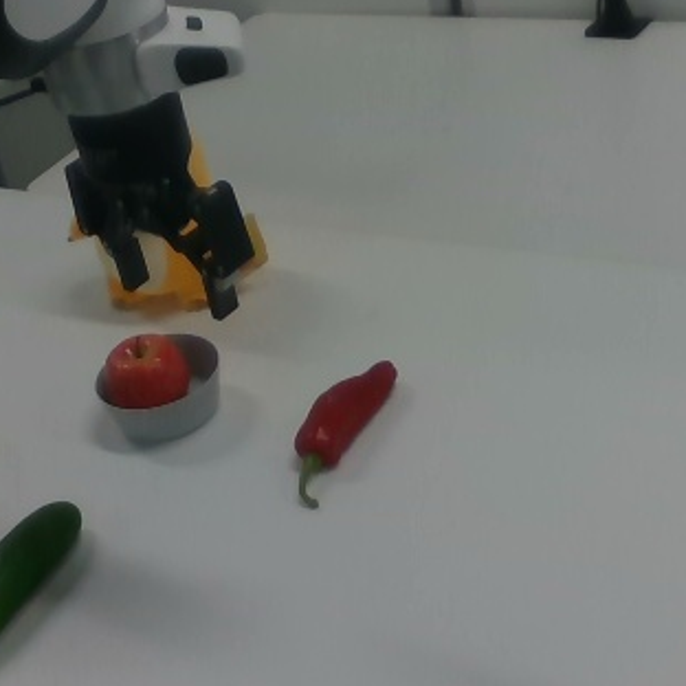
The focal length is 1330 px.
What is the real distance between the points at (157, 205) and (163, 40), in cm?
12.2
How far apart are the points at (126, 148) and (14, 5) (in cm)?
15.4
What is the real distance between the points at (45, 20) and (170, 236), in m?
0.201
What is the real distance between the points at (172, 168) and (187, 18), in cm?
9.7
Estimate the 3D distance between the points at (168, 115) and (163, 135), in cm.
1.3
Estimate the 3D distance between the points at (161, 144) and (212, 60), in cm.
6.7
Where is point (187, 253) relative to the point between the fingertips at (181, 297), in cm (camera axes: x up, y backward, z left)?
3.0, 6.1, -1.2
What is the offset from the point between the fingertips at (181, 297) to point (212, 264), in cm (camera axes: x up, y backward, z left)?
2.2, 6.3, -2.8
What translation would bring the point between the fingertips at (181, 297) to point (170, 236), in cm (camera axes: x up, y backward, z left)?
4.1, 6.6, 0.0
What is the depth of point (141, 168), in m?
0.865
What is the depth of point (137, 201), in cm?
91.0
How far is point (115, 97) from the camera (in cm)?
83.0
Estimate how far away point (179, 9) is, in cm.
86.7
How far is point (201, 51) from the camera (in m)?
0.832
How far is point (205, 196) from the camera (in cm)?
86.6
